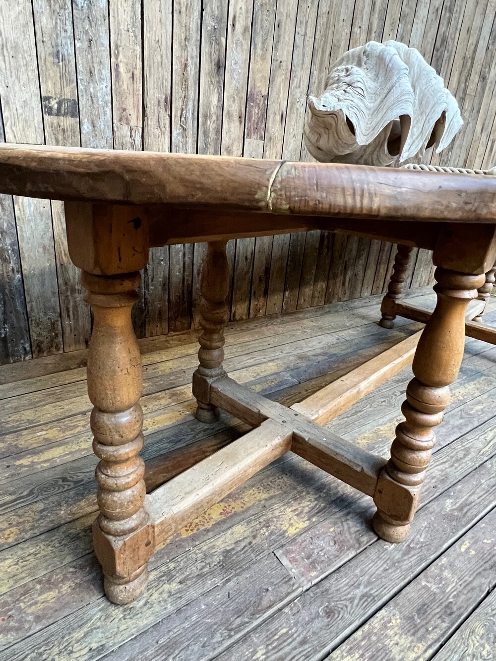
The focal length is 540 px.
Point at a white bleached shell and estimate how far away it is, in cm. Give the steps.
Pixel: (381, 108)
Edge pixels: (304, 127), (451, 93)
Apparent size = √((451 − 304)² + (127 − 93)²) = 151 px
Actual size ≈ 37.6 cm
Depth = focal length × actual size ÷ apparent size = 540 × 37.6 ÷ 151 = 134.5 cm
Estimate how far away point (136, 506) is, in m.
1.017
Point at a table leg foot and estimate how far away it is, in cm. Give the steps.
Pixel: (126, 586)
Edge pixels: (107, 595), (148, 576)
Apparent size = √((148 − 107)² + (595 − 576)²) = 45 px
Actual size ≈ 8.7 cm
Depth = focal length × actual size ÷ apparent size = 540 × 8.7 ÷ 45 = 104.4 cm
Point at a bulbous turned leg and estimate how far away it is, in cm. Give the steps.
Pixel: (117, 426)
Edge pixels: (112, 275), (122, 601)
Apparent size = √((122 − 112)² + (601 − 275)²) = 326 px
Actual size ≈ 58.6 cm
Depth = focal length × actual size ÷ apparent size = 540 × 58.6 ÷ 326 = 97.1 cm
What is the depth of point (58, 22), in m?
1.632
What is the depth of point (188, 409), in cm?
169.3
